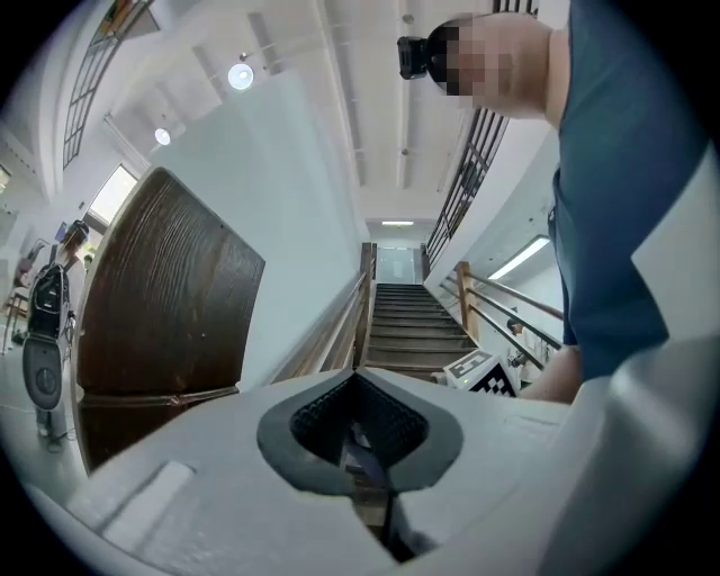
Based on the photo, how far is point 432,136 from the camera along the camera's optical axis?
3.708 metres

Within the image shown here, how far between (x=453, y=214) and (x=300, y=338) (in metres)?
3.252

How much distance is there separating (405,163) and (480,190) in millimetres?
4379

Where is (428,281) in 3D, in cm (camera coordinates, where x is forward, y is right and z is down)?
(399.3, 167.1, -11.9)

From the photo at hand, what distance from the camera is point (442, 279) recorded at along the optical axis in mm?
2989

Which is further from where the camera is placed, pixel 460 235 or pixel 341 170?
pixel 460 235

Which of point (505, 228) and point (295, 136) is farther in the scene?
point (505, 228)

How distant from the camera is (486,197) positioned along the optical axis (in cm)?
144.2

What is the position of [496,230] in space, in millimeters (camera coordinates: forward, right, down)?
(1563, 1544, -641)

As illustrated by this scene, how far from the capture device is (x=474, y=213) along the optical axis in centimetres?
174.4

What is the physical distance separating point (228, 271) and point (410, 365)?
5.143ft

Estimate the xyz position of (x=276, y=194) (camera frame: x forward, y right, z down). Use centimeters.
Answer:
(41.5, -23.5, -26.1)

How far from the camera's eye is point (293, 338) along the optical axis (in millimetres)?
547

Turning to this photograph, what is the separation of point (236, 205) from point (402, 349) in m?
1.730

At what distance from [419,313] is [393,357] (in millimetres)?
1225

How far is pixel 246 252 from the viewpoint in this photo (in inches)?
6.50

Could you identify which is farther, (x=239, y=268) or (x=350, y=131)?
(x=350, y=131)

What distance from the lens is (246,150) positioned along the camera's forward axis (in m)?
0.275

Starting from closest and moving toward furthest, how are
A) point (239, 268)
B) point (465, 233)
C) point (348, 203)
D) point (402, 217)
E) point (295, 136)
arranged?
point (239, 268) → point (295, 136) → point (348, 203) → point (465, 233) → point (402, 217)

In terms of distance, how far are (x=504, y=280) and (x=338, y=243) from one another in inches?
130.07

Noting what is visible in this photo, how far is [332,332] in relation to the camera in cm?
69.1

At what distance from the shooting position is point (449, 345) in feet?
5.517

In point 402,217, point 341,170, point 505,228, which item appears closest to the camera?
point 341,170
